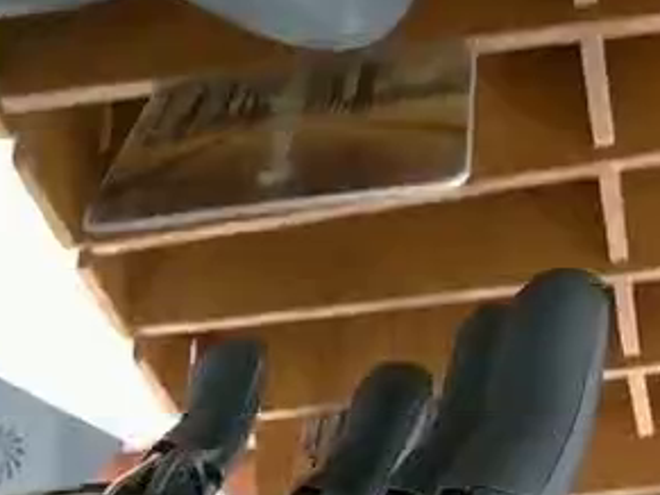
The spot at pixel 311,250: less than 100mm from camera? no
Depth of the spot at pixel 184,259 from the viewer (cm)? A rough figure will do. 20cm, roughly.
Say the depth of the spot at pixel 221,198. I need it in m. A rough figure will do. Its depth is about 0.14m.
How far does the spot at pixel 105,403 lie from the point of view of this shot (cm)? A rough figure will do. The spot at pixel 105,403 sits about 55cm away.
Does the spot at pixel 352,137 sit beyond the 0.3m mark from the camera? no
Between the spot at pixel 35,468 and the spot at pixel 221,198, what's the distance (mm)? Roughly 1404mm.
